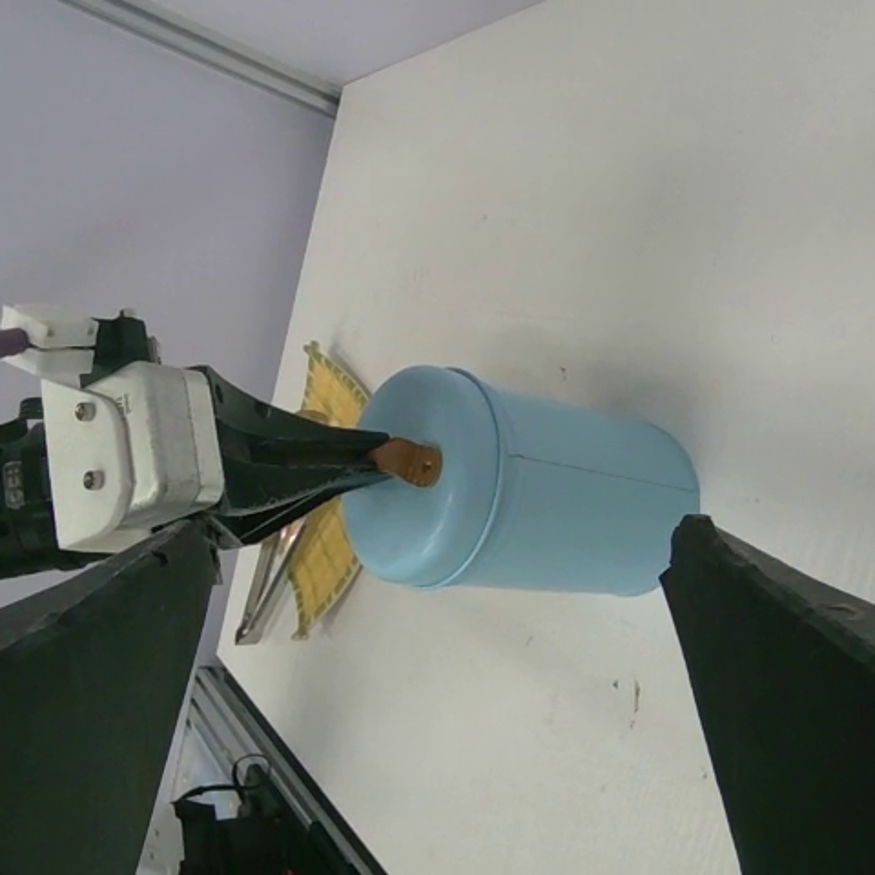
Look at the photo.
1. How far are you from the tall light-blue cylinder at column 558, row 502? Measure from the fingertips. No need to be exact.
22 centimeters
